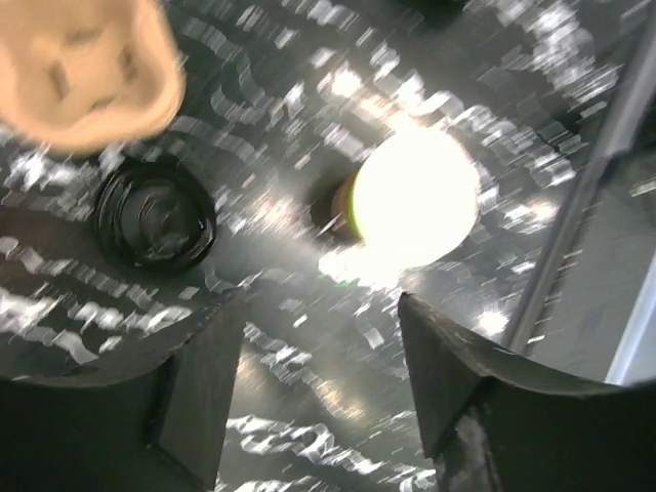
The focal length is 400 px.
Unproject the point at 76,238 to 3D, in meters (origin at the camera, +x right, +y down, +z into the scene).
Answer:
(-0.188, -0.009, 0.295)

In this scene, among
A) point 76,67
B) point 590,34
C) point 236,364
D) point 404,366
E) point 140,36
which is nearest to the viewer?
point 236,364

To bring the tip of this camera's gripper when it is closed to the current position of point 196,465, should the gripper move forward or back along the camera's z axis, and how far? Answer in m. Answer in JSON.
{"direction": "back", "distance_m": 0.054}

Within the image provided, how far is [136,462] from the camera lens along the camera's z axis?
6.8 cm

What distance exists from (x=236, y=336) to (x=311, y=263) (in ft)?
0.69

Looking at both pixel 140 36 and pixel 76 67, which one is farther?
pixel 76 67

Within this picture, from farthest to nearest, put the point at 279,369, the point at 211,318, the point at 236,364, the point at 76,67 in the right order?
the point at 279,369
the point at 76,67
the point at 236,364
the point at 211,318

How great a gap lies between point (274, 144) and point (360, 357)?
0.662 feet

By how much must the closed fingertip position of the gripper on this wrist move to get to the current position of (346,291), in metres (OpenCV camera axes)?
(0.017, 0.018, 0.206)

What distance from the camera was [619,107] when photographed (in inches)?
17.03

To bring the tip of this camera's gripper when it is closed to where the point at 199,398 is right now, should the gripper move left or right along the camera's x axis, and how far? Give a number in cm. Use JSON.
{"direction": "left", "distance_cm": 3.0}

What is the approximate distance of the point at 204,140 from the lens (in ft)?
1.04

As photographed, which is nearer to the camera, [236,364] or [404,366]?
[236,364]

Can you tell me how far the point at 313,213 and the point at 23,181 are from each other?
0.706 feet

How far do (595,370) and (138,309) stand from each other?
1.531 ft

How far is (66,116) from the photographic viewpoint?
247 millimetres

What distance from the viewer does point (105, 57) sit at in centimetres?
27.1

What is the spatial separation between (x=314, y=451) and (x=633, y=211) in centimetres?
42.5

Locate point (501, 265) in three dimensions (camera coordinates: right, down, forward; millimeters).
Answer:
(173, 16, 400)

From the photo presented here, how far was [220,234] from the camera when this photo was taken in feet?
1.06

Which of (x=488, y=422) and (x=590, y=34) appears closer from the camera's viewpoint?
(x=488, y=422)

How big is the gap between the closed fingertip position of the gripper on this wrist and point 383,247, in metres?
0.12

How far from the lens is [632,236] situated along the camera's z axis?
1.447 ft

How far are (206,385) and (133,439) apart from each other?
0.04 meters

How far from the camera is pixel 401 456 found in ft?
1.25

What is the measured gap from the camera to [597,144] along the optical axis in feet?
1.40

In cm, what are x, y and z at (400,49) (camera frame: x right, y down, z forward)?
(6.4, -18.0, 35.7)
